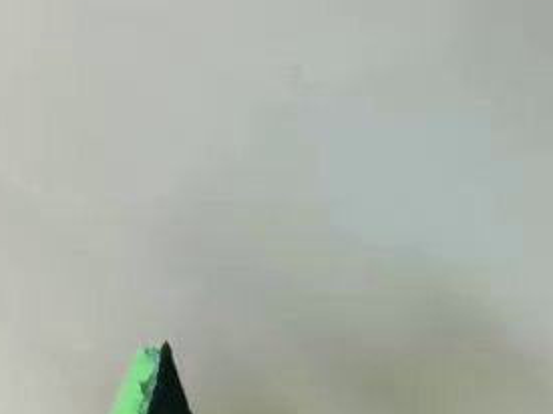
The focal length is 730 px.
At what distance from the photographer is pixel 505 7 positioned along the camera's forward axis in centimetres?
25.2

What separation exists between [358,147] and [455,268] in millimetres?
53

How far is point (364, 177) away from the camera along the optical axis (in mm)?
247

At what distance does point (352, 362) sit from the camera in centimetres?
24.4

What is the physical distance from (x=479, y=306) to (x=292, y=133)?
88mm

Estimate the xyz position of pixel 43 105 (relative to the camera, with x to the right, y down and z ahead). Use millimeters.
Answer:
(-82, -35, 247)

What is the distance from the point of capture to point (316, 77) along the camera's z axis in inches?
9.81

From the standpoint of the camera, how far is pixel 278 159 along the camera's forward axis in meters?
0.25

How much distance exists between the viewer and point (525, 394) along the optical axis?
0.24m

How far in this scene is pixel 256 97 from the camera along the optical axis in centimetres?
24.9

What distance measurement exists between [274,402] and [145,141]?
3.87 inches

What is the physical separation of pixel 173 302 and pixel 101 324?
1.04 inches

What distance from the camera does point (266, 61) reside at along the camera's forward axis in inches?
9.82

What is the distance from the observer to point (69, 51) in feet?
0.81

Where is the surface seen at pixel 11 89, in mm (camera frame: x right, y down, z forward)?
(-95, -41, 248)

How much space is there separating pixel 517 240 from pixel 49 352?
0.549 feet

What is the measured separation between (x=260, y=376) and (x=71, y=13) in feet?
0.47

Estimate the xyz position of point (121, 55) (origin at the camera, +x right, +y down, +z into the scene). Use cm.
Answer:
(-5.5, -5.2, 24.9)
